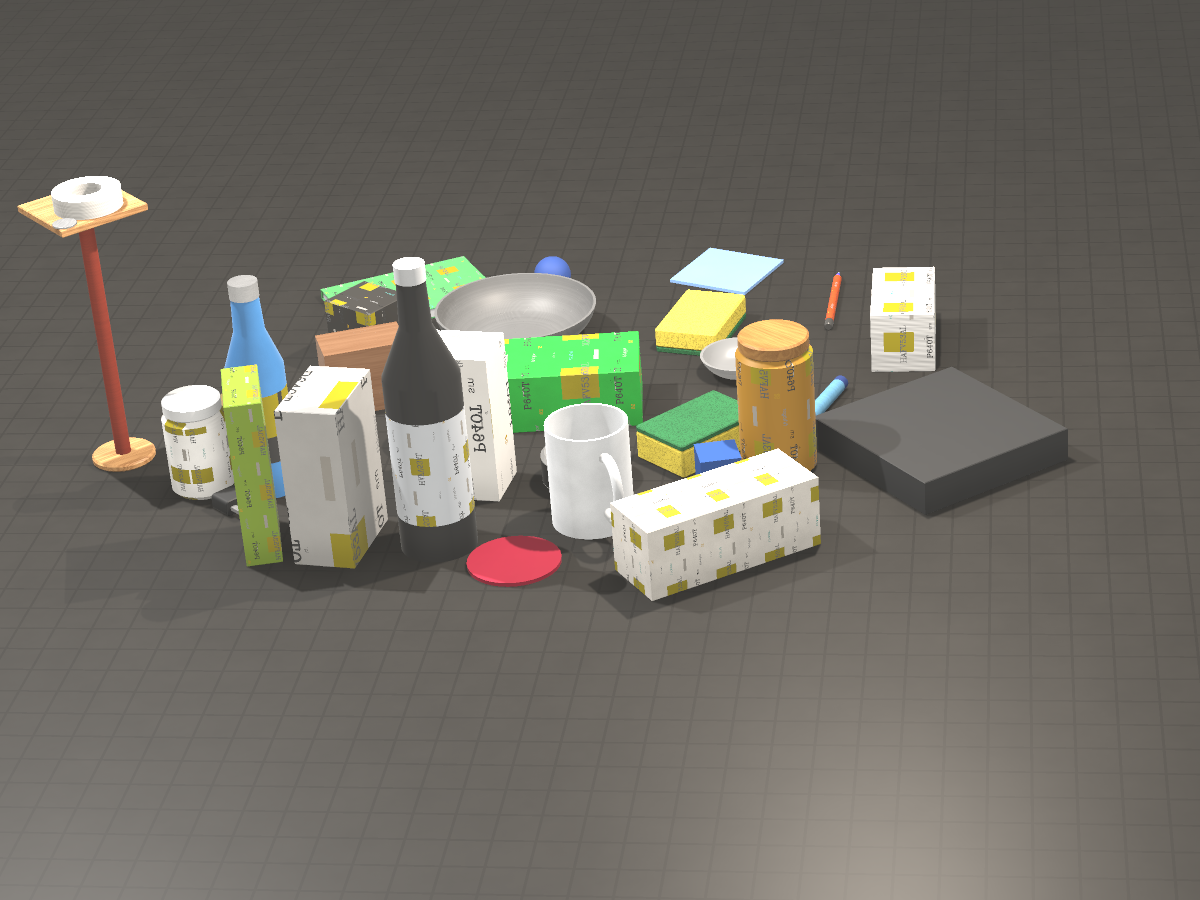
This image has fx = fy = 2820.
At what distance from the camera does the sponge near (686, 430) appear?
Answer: Maybe 9.4 feet.
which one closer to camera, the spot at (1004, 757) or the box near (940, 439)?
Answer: The nearer one is the spot at (1004, 757).
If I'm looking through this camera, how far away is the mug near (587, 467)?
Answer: It's roughly 8.9 feet from the lens.
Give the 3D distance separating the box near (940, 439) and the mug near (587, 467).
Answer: Estimated: 1.2 feet.
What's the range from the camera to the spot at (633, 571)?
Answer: 8.7 feet or so.
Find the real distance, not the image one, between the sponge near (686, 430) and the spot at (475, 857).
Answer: About 2.3 feet apart.
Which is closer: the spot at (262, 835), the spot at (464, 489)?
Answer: The nearer one is the spot at (262, 835).
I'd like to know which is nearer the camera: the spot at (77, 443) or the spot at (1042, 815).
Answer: the spot at (1042, 815)
